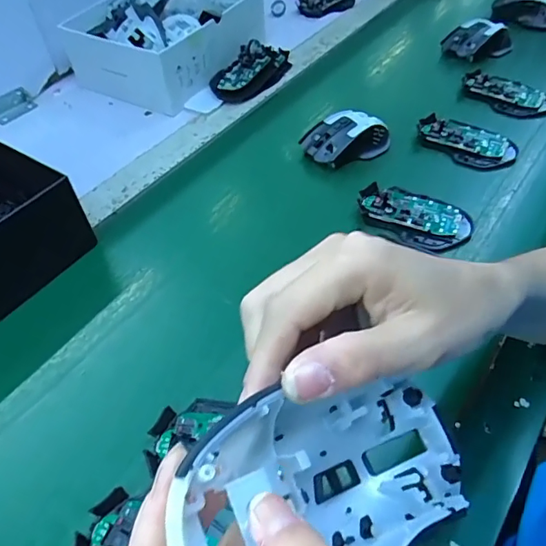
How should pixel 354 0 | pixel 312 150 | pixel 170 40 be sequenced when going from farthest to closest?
pixel 354 0, pixel 170 40, pixel 312 150

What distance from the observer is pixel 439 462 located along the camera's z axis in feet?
0.620

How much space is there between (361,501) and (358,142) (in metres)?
0.445

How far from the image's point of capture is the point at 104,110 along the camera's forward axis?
69.7 centimetres

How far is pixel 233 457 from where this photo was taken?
0.171 meters

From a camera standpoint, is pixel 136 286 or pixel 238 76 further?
pixel 238 76

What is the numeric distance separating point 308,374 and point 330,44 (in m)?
0.735

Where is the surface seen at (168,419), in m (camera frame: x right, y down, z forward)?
(-0.080, 0.112, 0.371)

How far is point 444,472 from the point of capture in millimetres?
185

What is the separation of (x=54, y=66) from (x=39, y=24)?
0.195 feet

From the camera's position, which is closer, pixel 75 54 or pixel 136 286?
pixel 136 286

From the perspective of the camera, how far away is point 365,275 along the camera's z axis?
0.182m

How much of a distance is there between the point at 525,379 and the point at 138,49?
57.7 cm

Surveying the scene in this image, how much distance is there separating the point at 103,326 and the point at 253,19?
0.548 meters

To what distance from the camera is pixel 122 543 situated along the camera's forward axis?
31.7 centimetres

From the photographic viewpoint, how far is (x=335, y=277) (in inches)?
7.11

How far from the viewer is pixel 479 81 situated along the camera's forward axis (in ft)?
2.112

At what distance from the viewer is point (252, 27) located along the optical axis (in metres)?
0.741

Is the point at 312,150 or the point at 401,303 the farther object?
the point at 312,150

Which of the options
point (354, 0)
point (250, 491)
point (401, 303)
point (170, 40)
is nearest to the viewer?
point (250, 491)

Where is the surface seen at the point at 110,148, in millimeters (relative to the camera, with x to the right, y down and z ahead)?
(-220, -168, 658)

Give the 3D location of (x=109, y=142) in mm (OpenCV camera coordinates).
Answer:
(-224, -178, 664)

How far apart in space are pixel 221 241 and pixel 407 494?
0.408 metres
